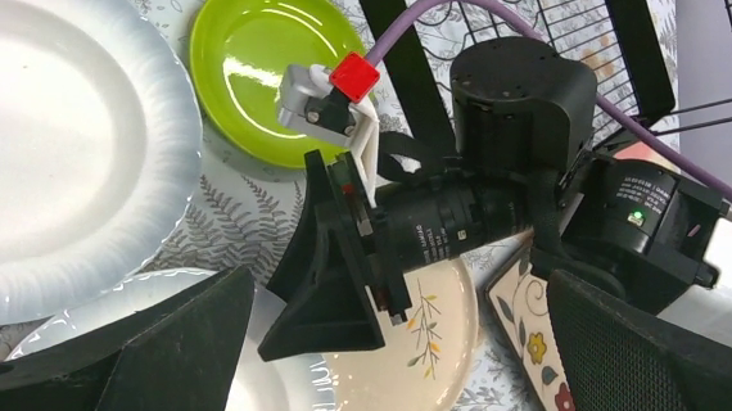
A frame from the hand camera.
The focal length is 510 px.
Input: In image coordinates, is the cream plate at (398,389) located right or left of the lime green plate at (263,23)?
Output: right
Input: From the cream plate at (398,389), which vertical direction in the image leads to the lime green plate at (263,23)? Say up or down.
Output: up
